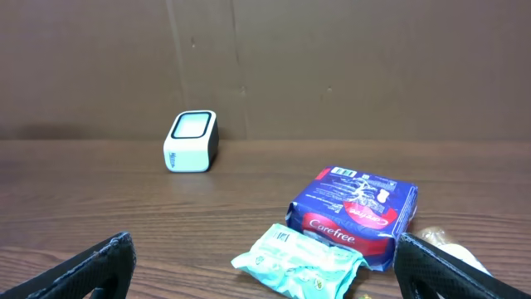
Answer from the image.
Tell me whether the purple packet located at (x=357, y=203) is left or right of the end effector.
Answer: Right.
How far is it, along the gripper's heading, from the fingertips to the purple packet located at (x=357, y=203)?
Answer: 186 mm.
